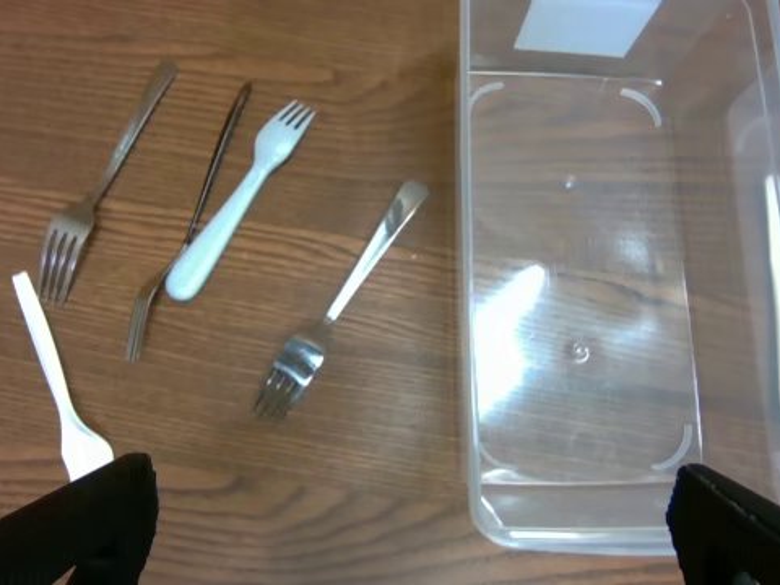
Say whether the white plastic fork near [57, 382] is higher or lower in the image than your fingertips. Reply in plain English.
The white plastic fork near [57, 382] is higher in the image.
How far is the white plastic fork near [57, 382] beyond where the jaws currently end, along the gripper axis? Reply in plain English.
Something like 19.2 centimetres.
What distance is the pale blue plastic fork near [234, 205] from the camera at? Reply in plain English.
Approximately 35.1 centimetres.
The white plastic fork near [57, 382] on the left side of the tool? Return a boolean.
True
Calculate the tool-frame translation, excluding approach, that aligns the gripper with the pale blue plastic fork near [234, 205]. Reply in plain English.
It's 12.1 centimetres to the left and 2.9 centimetres down.
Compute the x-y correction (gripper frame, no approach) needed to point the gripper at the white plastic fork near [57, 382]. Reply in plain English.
The sideways and vertical offset from the gripper's axis to the white plastic fork near [57, 382] is 21.9 centimetres to the left and 11.7 centimetres down.
